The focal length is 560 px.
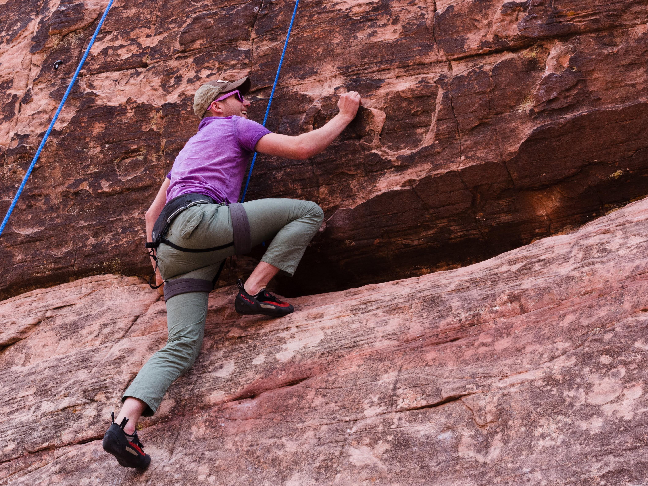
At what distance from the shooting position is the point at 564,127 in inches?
175

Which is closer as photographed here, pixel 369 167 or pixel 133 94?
pixel 369 167

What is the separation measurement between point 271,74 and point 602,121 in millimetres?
3015

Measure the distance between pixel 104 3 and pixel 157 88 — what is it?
1.67 metres

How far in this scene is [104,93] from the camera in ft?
19.2

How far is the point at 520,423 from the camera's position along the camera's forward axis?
2943mm

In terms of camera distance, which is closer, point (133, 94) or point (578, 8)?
point (578, 8)

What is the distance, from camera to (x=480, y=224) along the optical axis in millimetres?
4855

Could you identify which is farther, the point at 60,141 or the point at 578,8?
the point at 60,141

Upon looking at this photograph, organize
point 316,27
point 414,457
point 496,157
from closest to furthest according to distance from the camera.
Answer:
1. point 414,457
2. point 496,157
3. point 316,27

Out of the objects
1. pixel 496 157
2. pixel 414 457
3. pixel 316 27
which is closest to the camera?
pixel 414 457

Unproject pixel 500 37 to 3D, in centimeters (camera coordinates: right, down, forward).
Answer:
(153, -177, 479)

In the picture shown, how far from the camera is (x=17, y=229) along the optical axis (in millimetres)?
5566

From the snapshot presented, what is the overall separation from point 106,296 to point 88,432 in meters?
1.52

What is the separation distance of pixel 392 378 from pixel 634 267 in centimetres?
165

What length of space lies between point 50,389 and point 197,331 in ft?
4.21

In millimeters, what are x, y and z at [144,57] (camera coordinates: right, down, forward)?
(-1896, -1961, 5969)

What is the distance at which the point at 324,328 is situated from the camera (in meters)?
4.08

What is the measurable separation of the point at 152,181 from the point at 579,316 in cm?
392

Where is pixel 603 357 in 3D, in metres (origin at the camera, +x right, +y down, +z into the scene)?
(1.54, 0.63, 3.04)

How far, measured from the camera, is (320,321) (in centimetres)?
417

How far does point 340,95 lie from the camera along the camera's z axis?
4.98 meters

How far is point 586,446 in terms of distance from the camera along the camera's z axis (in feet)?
8.83
